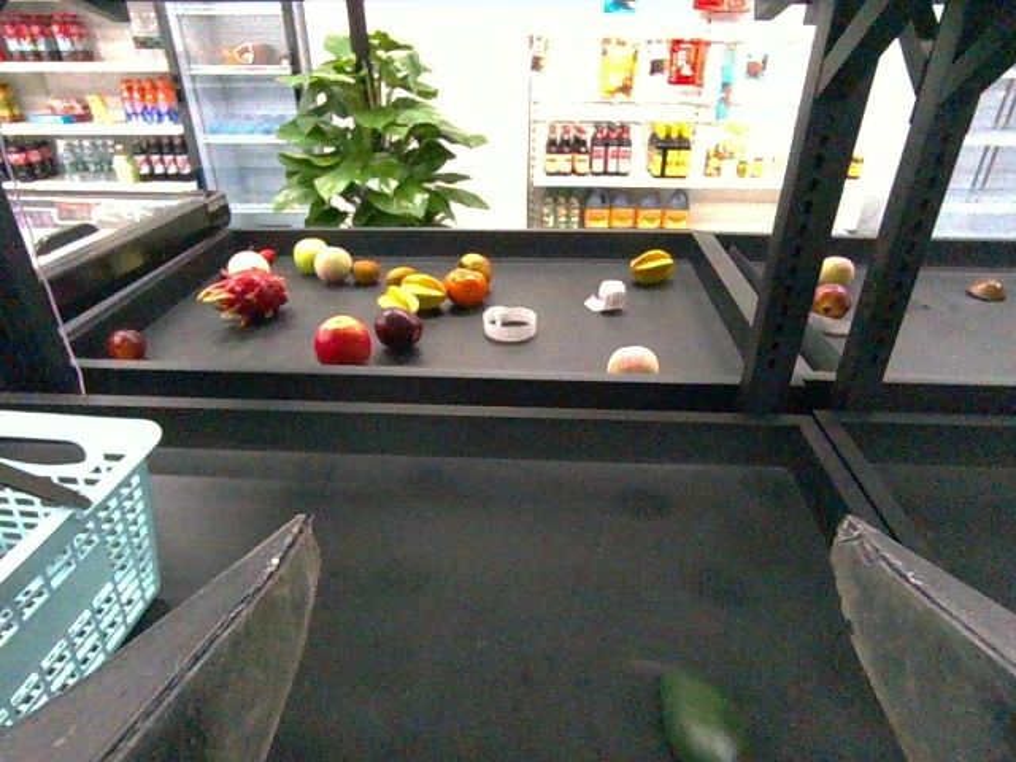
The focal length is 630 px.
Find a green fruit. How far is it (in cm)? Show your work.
Location: (702, 723)
Endpoints: (662, 715), (738, 715)
Apparent size = 738 - 662 = 76 px
Physical size: about 5.9 cm
Depth = focal length * physical size / apparent size = 630 * 5.9 / 76 = 48.9 cm
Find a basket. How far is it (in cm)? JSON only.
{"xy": [72, 556], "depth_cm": 49.4}
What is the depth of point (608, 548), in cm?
69.6
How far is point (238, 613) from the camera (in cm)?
7.6
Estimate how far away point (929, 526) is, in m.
0.719
